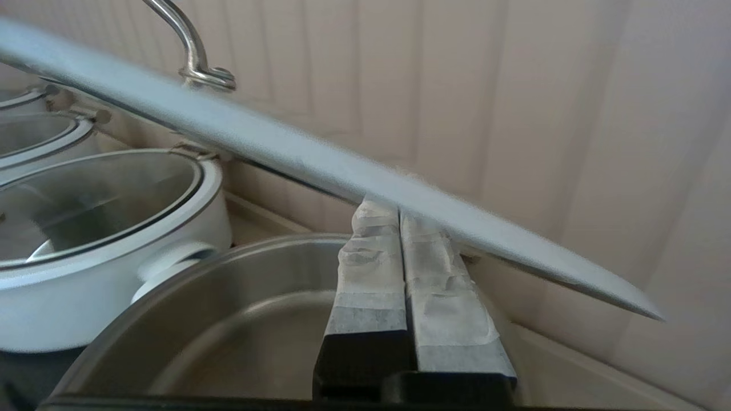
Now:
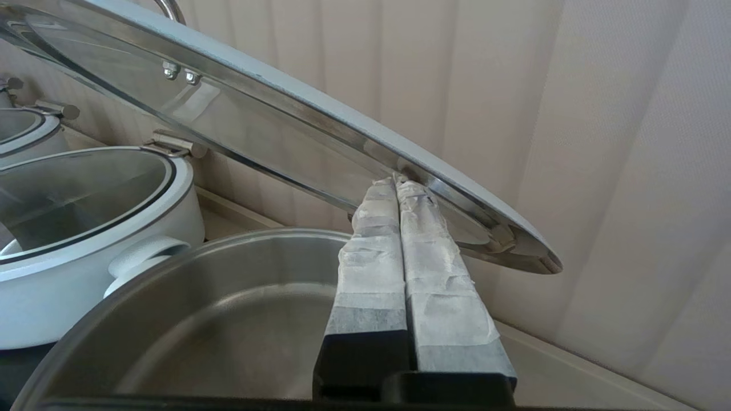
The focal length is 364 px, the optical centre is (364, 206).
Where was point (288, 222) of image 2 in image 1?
[316, 227]
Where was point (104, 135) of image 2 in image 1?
[134, 139]
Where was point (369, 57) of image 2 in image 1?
[409, 54]
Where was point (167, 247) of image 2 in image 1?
[195, 251]
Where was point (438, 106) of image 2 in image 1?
[484, 105]
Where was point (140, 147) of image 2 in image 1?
[169, 150]
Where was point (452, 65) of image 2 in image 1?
[500, 61]
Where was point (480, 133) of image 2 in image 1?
[530, 134]
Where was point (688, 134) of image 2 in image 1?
out of view
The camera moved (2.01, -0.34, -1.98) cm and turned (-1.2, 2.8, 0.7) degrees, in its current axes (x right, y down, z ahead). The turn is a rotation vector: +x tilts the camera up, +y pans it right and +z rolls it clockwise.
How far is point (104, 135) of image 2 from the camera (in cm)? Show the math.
In image 1: (134, 139)
Lens distortion: small
Corrected for the turn = (134, 139) rotated by (1.2, -2.8, -0.7) degrees = (106, 132)
Shift in y = 132 - 135 = -3 px, too small to triangulate
Estimated depth: about 87.9 cm
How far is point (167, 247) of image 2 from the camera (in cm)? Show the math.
In image 1: (195, 251)
Lens distortion: small
Corrected for the turn = (195, 251) rotated by (1.2, -2.8, -0.7) degrees = (174, 246)
Shift in x = 174 - 167 = 7 px, too small to triangulate
Estimated depth: about 41.7 cm
